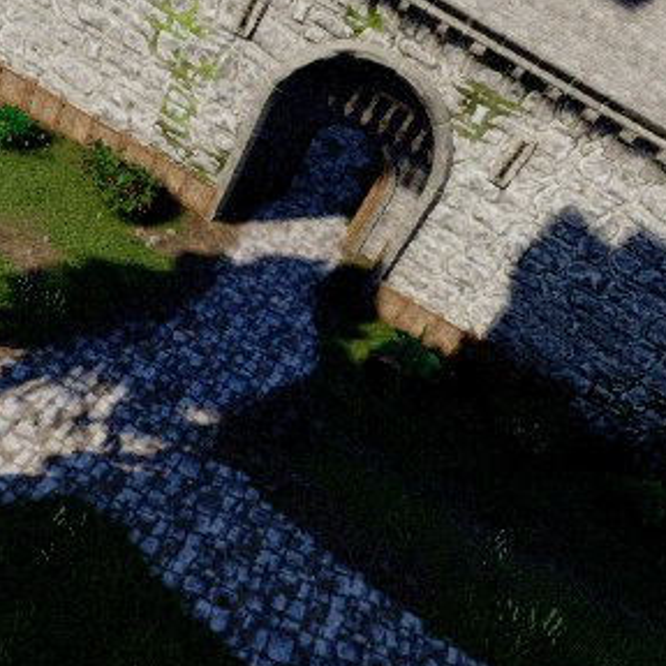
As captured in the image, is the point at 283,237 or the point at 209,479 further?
the point at 283,237

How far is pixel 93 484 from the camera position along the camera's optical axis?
13.7m

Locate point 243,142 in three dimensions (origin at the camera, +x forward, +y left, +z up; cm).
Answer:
(1938, 242, 515)

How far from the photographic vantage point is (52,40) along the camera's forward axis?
63.4ft

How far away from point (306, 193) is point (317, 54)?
7410mm

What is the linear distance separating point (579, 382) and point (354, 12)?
467 inches

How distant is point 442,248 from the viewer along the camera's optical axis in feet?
65.7

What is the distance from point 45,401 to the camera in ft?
47.3

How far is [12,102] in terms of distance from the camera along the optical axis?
20.5m

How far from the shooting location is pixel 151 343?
55.0ft

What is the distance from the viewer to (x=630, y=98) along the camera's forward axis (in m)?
16.3

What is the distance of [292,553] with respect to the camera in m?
14.1

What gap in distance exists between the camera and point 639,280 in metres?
19.2

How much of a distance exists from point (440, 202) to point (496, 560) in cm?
884

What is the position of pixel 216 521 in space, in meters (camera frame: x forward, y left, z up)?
(14.08, 2.23, -3.48)

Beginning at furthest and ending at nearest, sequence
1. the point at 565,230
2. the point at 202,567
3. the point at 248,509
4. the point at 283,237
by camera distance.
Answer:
1. the point at 283,237
2. the point at 565,230
3. the point at 248,509
4. the point at 202,567

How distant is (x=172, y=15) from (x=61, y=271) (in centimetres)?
711

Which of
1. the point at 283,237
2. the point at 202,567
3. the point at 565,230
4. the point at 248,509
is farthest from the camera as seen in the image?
the point at 283,237

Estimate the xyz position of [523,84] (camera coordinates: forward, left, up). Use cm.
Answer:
(1714, -443, 587)

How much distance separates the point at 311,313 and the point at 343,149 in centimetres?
985

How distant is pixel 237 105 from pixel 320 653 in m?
13.2

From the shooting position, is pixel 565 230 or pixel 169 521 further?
pixel 565 230
